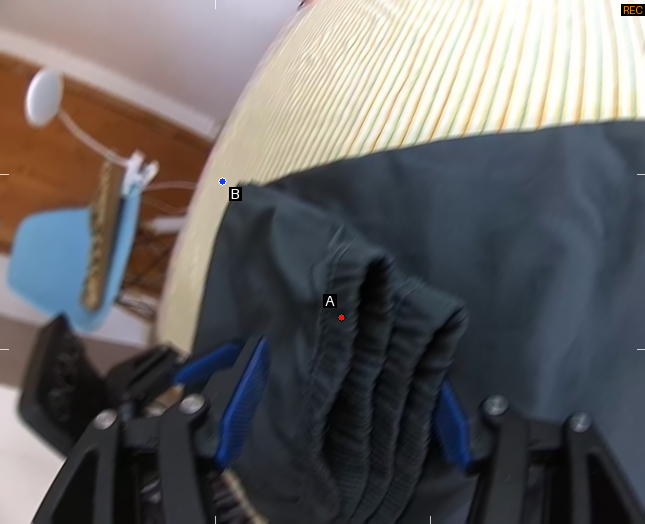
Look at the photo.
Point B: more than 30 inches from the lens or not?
No.

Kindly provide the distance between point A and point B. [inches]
10.4 inches.

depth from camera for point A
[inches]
3.8 inches.

